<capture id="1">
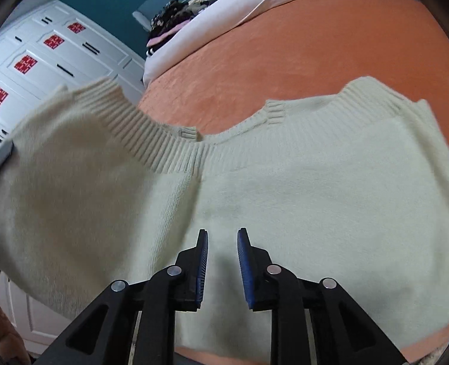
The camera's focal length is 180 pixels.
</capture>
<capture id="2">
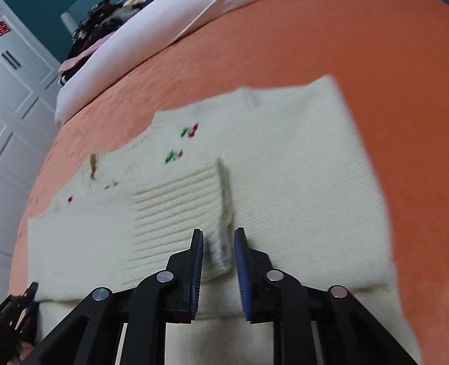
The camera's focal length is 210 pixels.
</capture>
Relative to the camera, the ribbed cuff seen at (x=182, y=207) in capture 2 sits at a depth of 15.4 cm.
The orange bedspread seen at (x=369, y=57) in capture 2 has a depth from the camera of 18.4 cm.
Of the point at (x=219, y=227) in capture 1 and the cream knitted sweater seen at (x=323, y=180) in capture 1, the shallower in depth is the cream knitted sweater seen at (x=323, y=180) in capture 1.
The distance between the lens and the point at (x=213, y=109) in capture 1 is 31.7 cm.
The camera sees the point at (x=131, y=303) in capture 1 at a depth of 5.9 cm.
